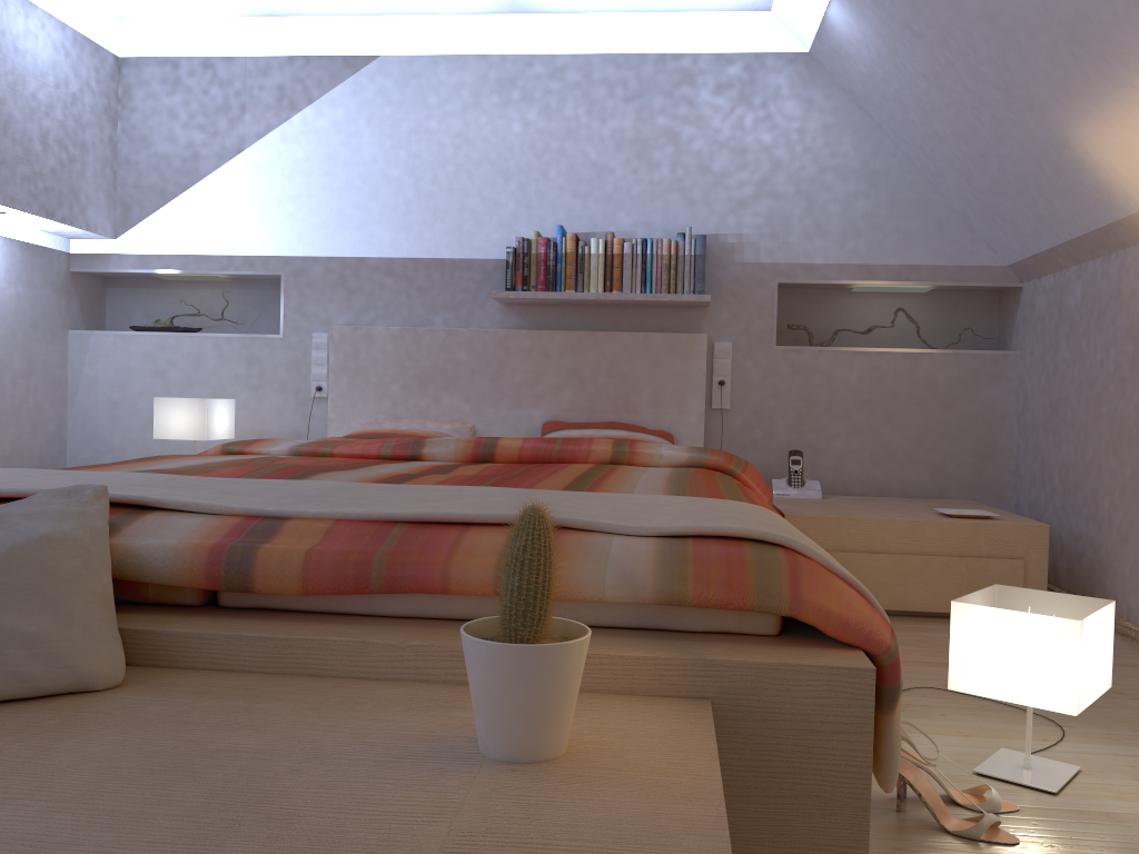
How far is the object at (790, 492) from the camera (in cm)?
403.5
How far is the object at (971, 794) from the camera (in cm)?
174.4
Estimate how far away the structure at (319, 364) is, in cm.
444.3
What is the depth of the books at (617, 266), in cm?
419.0
